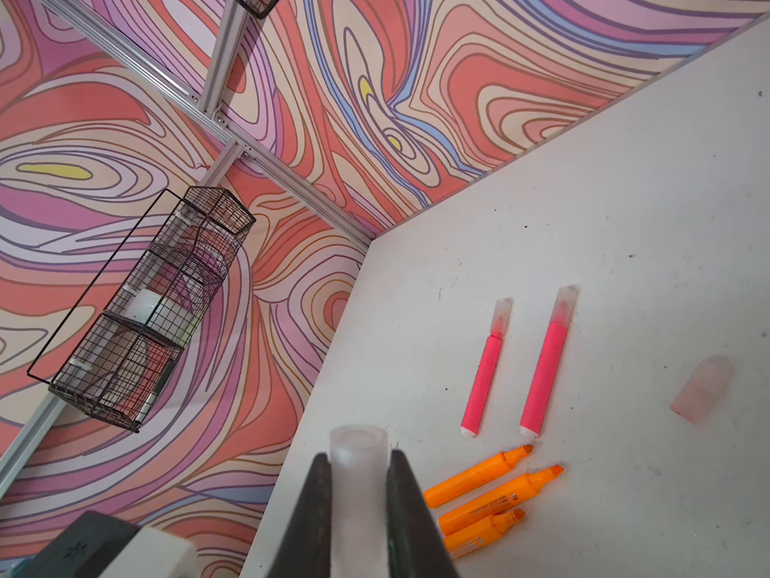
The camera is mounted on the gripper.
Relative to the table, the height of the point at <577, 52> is 6 centimetres.
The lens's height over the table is 29 centimetres.
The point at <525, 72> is 8 centimetres above the table.
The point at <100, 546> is 27 centimetres above the table.
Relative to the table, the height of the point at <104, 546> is 27 centimetres.
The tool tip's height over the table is 23 centimetres.
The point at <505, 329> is 0 centimetres above the table.
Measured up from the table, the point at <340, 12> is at 32 centimetres.
